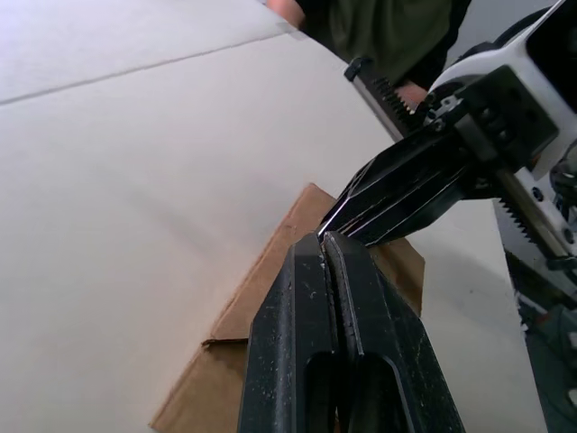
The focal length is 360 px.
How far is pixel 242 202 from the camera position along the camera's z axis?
22.0cm

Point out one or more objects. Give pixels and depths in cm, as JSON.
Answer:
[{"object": "box", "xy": [245, 305], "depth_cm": 10.7}]

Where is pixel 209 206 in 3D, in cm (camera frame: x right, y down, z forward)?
(-4.6, -0.5, 20.6)

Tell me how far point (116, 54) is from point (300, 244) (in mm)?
257

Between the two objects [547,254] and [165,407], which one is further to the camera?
[547,254]

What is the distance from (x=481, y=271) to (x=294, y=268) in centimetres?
28.1

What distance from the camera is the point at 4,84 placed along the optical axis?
19.7 centimetres

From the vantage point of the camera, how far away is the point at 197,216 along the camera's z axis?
19.8 centimetres

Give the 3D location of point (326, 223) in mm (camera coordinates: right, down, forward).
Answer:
(12, 3, 116)

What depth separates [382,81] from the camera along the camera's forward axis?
15.3cm

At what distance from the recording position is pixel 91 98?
0.22 metres

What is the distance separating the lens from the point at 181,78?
0.925 ft

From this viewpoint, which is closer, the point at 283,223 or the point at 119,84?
the point at 283,223

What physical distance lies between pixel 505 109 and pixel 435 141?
1.05 inches

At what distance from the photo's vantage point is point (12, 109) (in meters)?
0.19

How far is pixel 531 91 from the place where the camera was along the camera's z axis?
0.420 ft

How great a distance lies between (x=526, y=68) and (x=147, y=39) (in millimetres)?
286

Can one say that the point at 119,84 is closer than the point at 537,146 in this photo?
No
